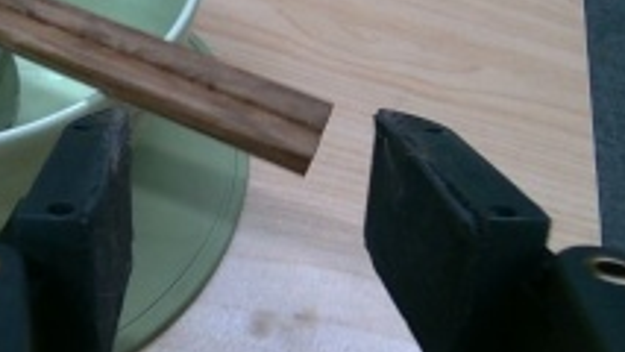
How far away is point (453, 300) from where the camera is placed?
7.9 centimetres

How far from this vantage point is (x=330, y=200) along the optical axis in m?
0.20

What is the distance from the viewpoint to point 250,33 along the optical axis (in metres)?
0.23

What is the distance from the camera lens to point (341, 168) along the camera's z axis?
0.20m

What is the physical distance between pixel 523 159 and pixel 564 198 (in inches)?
0.66

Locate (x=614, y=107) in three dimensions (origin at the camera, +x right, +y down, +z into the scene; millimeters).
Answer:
(533, -127, 1250)

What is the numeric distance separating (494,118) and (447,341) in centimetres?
16.1

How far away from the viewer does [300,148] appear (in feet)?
0.30

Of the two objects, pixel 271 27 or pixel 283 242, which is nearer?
pixel 283 242

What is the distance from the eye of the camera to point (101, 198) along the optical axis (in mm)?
73

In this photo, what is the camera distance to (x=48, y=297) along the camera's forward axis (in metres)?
0.07

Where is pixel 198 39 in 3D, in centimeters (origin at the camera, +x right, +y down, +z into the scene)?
(-4.1, -4.9, 22.3)

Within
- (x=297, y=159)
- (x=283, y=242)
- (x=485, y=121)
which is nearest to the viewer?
(x=297, y=159)

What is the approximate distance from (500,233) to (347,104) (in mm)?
149

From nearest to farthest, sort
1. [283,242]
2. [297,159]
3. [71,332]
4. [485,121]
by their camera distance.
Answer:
[71,332], [297,159], [283,242], [485,121]

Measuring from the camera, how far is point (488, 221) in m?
0.07

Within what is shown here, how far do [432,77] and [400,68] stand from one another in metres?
0.01

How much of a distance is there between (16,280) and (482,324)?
0.05m

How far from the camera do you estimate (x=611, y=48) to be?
1351 mm

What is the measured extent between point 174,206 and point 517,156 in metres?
0.11

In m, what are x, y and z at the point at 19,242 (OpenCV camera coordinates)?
(-0.032, 0.007, 0.066)

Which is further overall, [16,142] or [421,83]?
[421,83]

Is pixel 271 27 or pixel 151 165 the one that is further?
pixel 271 27
